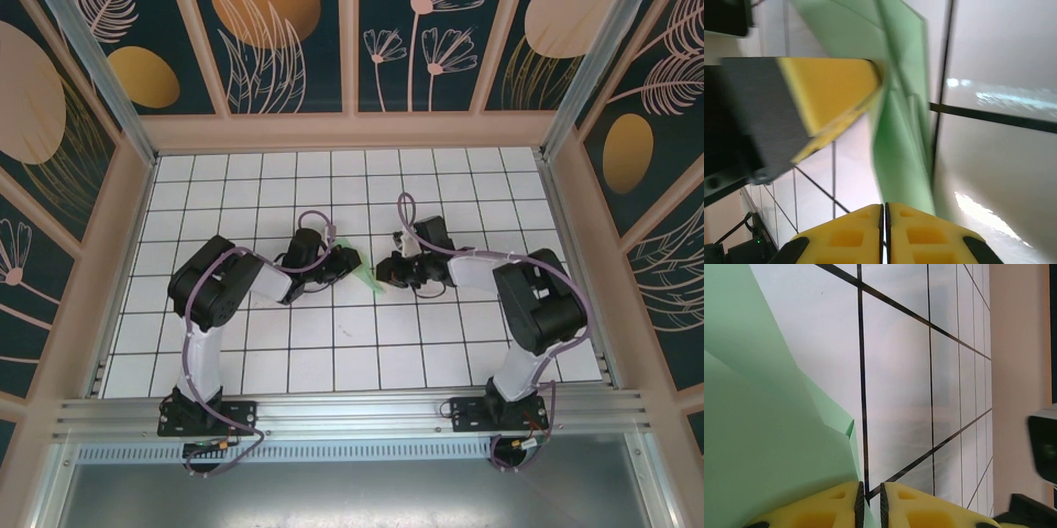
In the actual world, the point at (756, 484) is how far from the sheet at (735, 436), in inches?
0.6 inches
What's the as-the-crow-flies distance from the point at (1022, 356) to the point at (777, 428)?
(A) 11.1 inches
(B) 24.1 inches
(C) 16.4 inches
B
Determine whether the sheet at (735, 436) is located at a distance greater than 4.2 inches from the camera.
(A) Yes
(B) No
B
how far is it the point at (968, 467) to the point at (751, 264)
(A) 3.4 inches
(B) 25.6 inches
(C) 13.1 inches
(D) 6.7 inches
C
What distance separates the point at (968, 467) from the camera?
(A) 8.0 inches
(B) 13.4 inches
B
From where the camera is, is the point at (1022, 356) the more distant one compared to the point at (777, 428)?
(A) No
(B) Yes
B
Is it more than 5 inches from the camera to the point at (751, 264)?
(A) Yes
(B) No
B
Which is further into the scene, the point at (800, 440) or the point at (892, 476)?
(A) the point at (800, 440)
(B) the point at (892, 476)
B
